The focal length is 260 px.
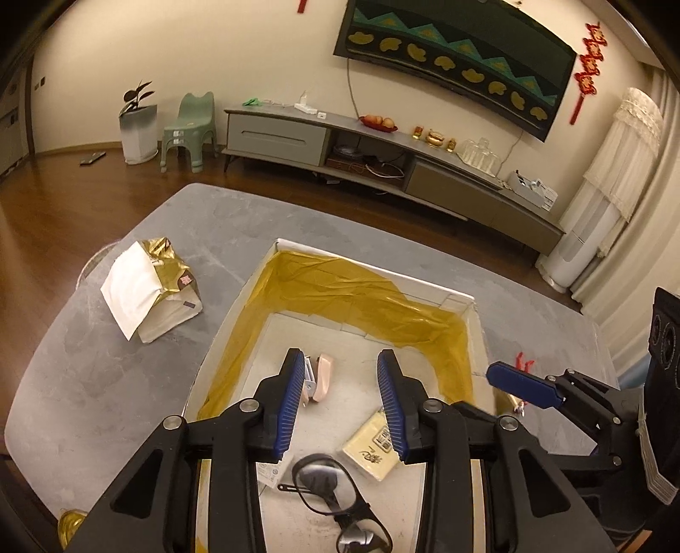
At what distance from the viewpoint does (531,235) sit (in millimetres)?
1348

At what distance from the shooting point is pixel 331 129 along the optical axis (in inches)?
47.76

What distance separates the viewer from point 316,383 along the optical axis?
0.261 metres

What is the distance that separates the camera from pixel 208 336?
290mm

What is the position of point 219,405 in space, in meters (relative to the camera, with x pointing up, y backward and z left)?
(-0.103, -0.196, 0.106)

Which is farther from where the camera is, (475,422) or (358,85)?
(358,85)

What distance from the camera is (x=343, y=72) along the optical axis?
118.2cm

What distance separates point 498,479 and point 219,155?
6.981 ft

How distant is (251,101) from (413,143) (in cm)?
102.9

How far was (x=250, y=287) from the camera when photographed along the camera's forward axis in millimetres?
215

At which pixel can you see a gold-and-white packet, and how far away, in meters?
(149,294), 0.238 meters

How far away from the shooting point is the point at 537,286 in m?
1.433

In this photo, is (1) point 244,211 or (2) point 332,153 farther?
(2) point 332,153

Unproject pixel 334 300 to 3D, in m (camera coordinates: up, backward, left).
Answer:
(-0.014, -0.294, 0.006)

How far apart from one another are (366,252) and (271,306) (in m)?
0.225

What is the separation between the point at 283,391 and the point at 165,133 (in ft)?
6.140

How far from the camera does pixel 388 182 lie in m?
1.403

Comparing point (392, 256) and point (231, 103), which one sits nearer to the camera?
point (392, 256)
